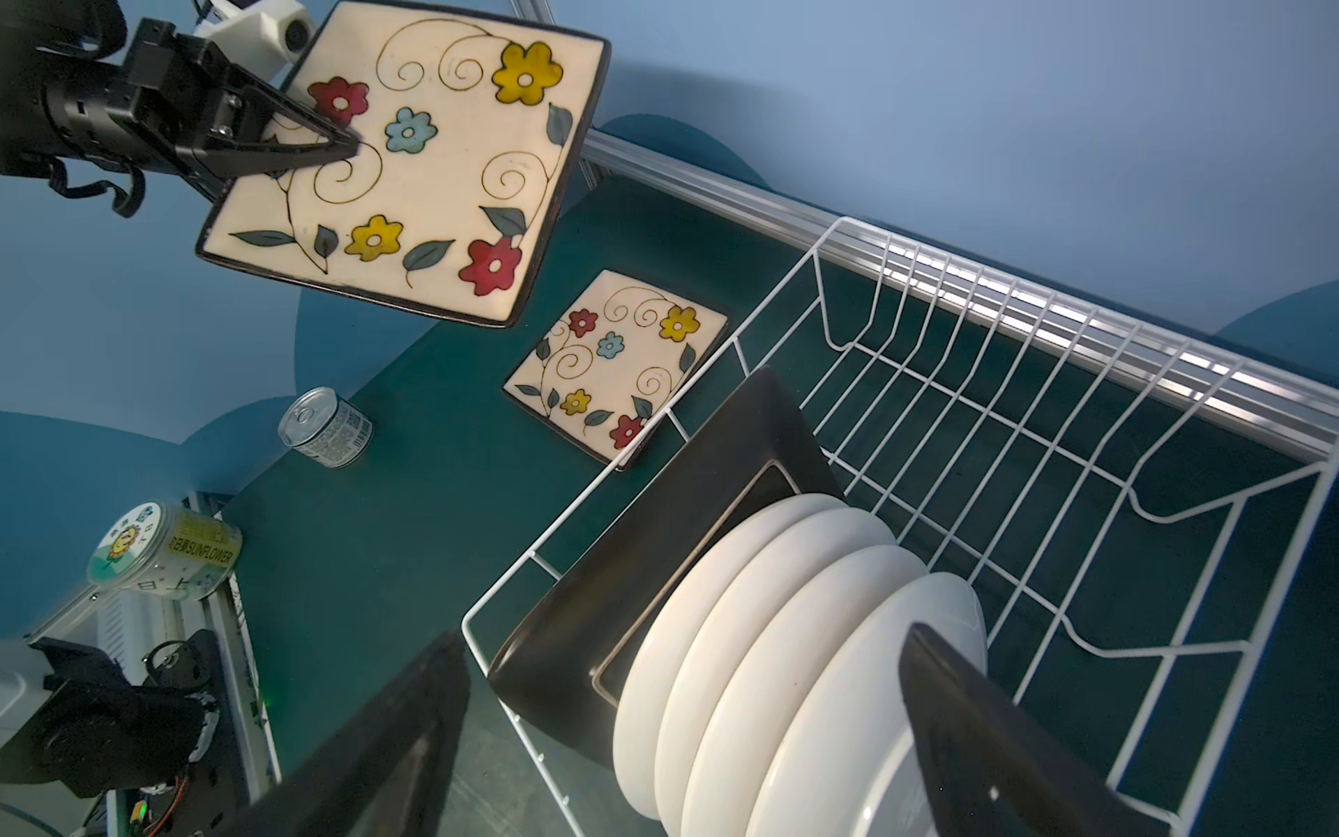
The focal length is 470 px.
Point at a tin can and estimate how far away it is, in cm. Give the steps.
Pixel: (323, 425)
Opposite edges: (293, 404), (357, 456)
Apparent size = √((357 − 293)² + (456 − 404)²) = 82 px
Physical size ≈ 9.7 cm
Distance = focal length × physical size ÷ apparent size = 470 × 9.7 ÷ 82 = 55.6 cm
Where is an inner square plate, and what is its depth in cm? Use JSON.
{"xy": [415, 224], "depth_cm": 28.8}
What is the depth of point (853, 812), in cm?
19.5
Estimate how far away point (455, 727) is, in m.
0.09
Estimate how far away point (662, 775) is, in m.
0.22
